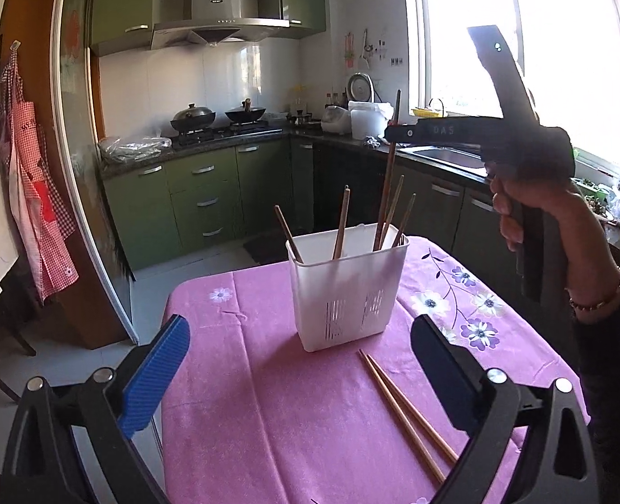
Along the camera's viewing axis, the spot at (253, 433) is 10.6 in out.
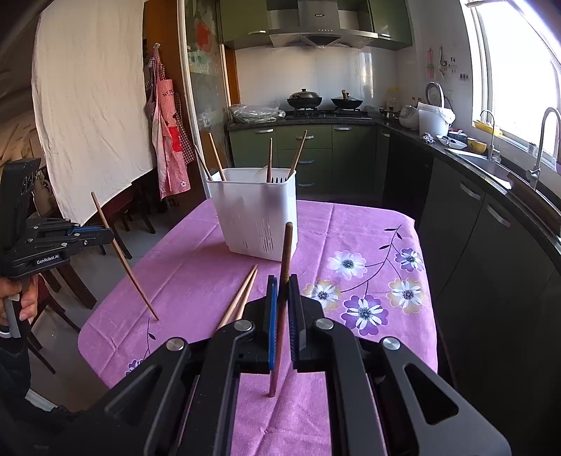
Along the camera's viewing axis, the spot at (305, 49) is 62.6 in out.
